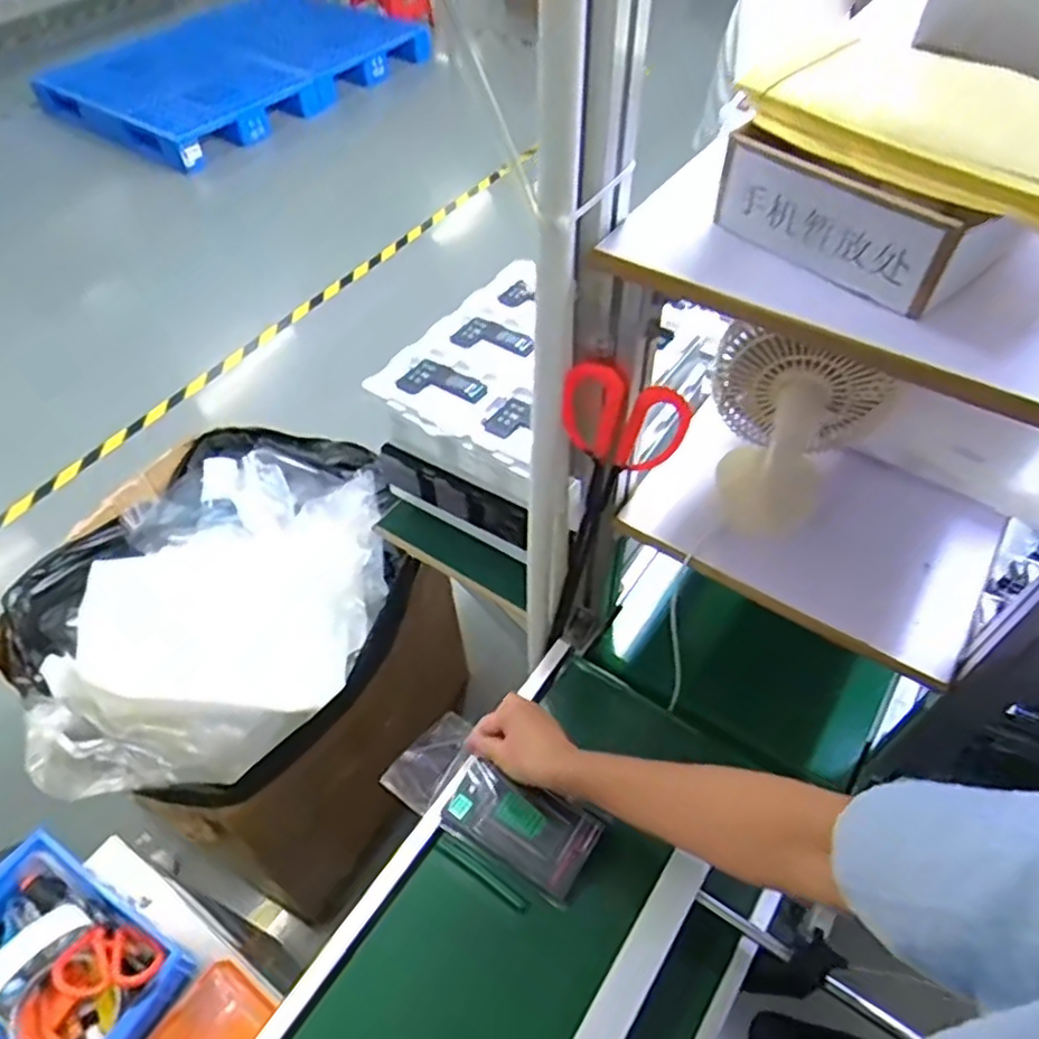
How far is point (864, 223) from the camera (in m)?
0.458
